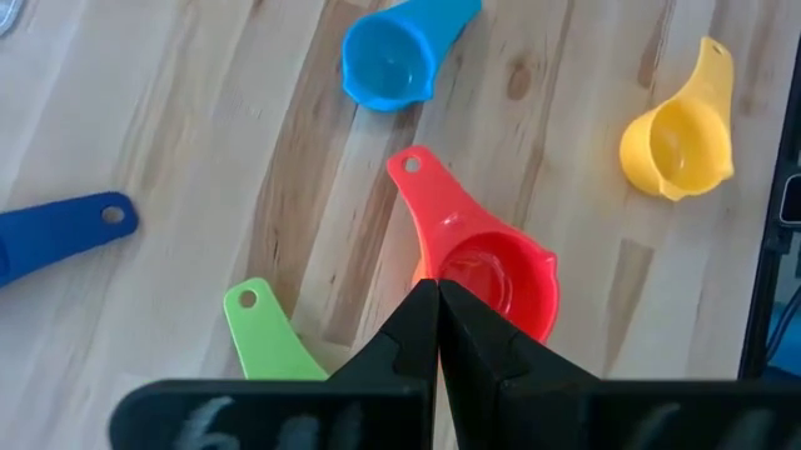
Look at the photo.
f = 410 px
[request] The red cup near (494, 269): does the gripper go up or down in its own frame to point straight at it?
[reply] down
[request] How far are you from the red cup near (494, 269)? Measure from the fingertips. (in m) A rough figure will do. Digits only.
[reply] 0.17
